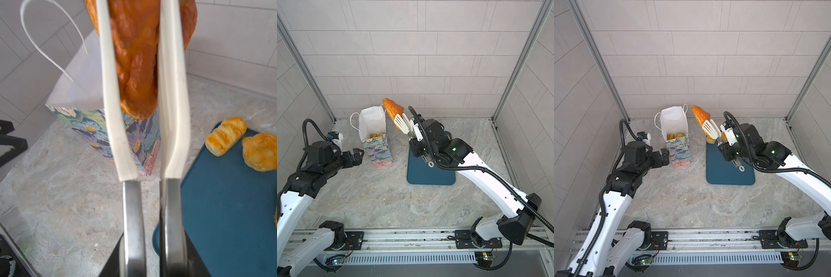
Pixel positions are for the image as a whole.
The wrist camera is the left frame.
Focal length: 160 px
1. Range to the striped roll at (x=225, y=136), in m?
0.396 metres
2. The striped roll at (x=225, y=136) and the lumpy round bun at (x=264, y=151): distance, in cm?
8.8 centimetres
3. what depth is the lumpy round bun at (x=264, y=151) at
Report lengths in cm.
35.6 centimetres
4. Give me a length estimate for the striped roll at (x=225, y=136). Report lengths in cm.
11.5 centimetres
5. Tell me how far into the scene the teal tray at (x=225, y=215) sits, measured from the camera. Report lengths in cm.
36.0 centimetres
